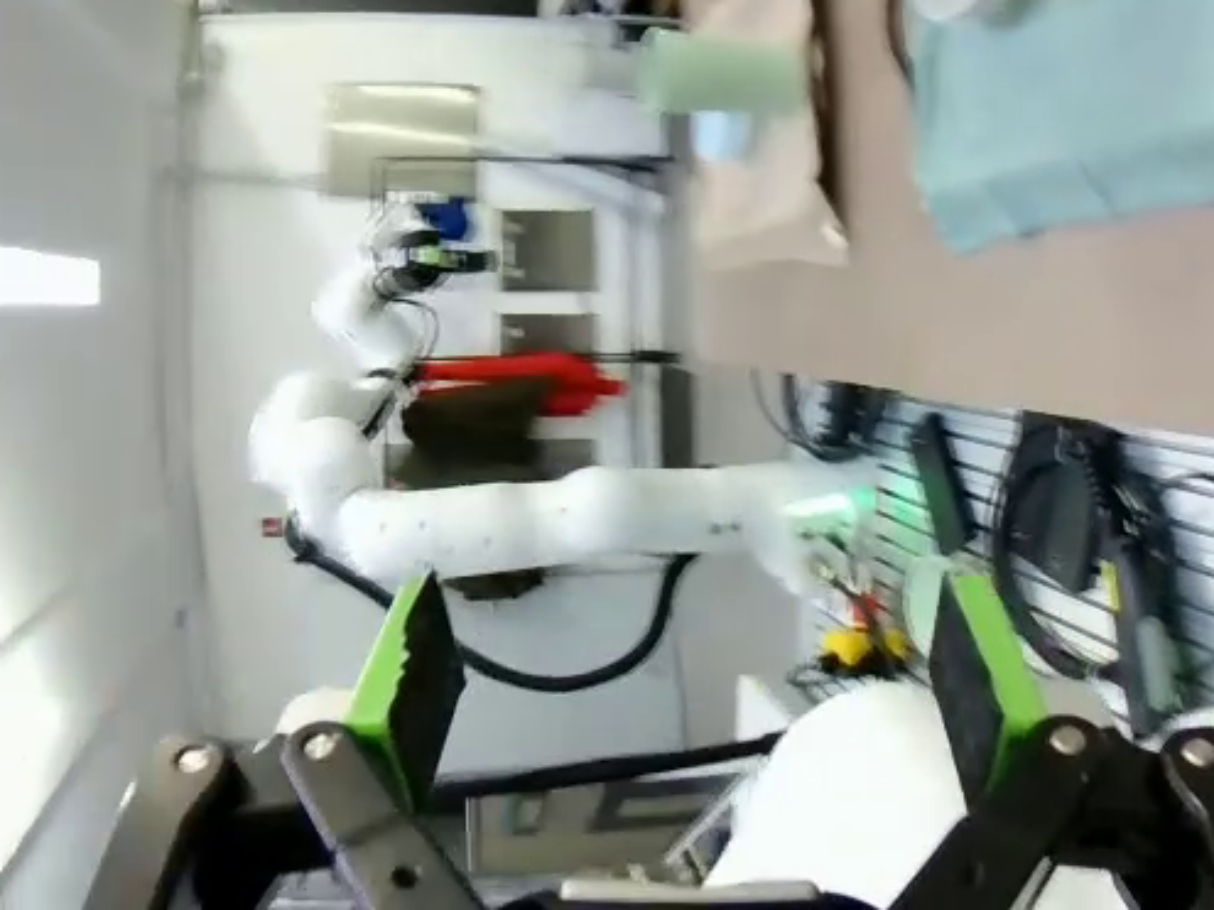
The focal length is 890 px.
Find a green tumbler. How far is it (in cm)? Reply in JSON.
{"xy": [687, 74], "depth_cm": 86.9}
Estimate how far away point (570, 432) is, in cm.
430.5
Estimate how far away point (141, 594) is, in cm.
291.5
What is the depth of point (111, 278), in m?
2.88
